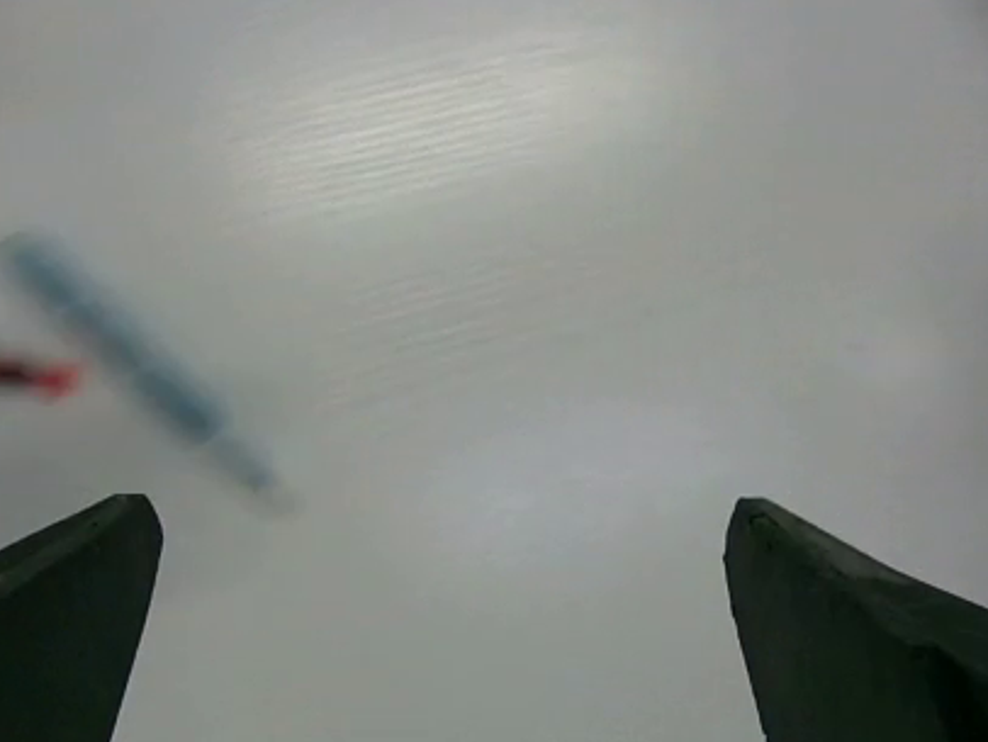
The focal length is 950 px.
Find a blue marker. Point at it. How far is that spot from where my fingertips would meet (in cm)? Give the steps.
Where the fingertips would meet: pixel (436, 514), depth ≈ 14.9 cm
Blue marker: pixel (42, 268), depth ≈ 27.1 cm
Forward = object depth − fingertip depth = 27.1 − 14.9 = 12.2 cm
Right of the fingertips ≈ -11.8 cm
Down from the fingertips ≈ -5.7 cm
Total distance = √(forward² + right² + down²) = √(12.2² + (-11.8)² + (-5.7)²) = 17.9 cm
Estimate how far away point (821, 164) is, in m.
0.37
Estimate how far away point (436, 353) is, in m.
0.32
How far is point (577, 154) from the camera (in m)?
0.33
